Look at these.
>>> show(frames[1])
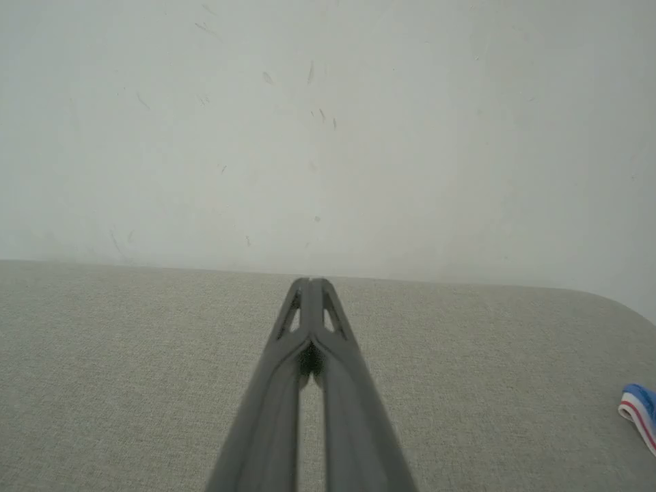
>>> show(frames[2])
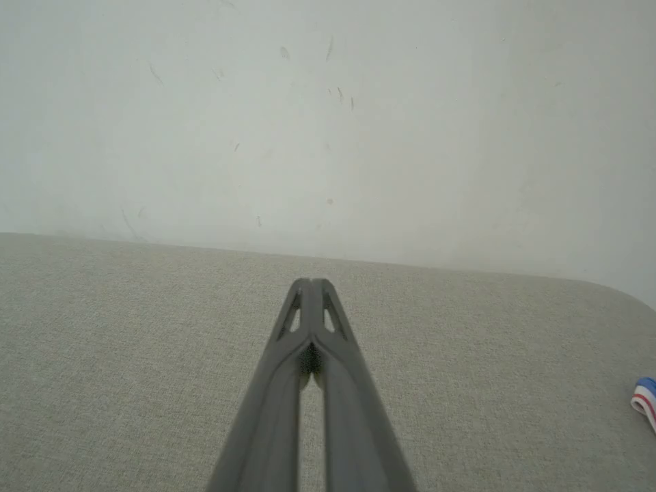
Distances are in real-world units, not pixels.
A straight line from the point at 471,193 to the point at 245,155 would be 0.37m long.
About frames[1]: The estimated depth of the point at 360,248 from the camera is 0.60m.
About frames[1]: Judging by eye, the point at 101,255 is 0.63m from the camera.
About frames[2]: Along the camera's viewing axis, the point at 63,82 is 0.54m out.
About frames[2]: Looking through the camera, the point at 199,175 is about 0.58m away.
